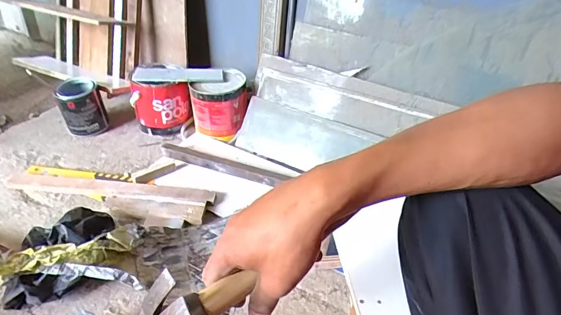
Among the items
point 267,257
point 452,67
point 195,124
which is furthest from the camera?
point 195,124

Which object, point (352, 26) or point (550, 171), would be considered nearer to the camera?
point (550, 171)

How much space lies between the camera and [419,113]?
899mm

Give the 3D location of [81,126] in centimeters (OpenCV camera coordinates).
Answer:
(-52.1, -8.1, 100.3)

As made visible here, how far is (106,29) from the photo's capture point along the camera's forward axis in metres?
1.065

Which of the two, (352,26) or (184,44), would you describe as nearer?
(352,26)

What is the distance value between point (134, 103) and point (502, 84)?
88.2cm

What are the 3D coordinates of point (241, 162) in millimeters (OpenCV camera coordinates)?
(-97, 12, 955)

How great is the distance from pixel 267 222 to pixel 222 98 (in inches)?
28.20

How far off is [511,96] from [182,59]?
93.5 centimetres

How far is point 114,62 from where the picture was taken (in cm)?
110.4

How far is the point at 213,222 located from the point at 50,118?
1.987 feet

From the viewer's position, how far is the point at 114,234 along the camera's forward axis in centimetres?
66.2

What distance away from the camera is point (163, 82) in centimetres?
96.3

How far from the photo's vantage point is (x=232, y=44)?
1.105 meters

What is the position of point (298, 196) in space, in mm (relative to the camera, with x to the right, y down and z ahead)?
(12, 28, 272)

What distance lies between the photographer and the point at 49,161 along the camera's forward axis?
936mm

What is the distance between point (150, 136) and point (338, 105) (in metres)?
0.501

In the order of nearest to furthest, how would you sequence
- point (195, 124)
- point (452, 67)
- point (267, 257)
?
point (267, 257)
point (452, 67)
point (195, 124)

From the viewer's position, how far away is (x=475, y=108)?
11.57 inches

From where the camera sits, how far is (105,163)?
37.21 inches

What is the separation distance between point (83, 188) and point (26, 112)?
52.5 cm

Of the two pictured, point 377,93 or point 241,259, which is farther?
point 377,93
